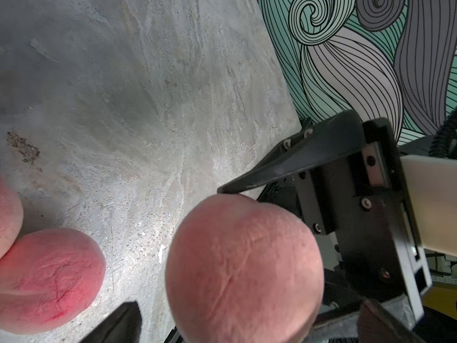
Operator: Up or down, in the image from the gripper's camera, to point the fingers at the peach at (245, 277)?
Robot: up
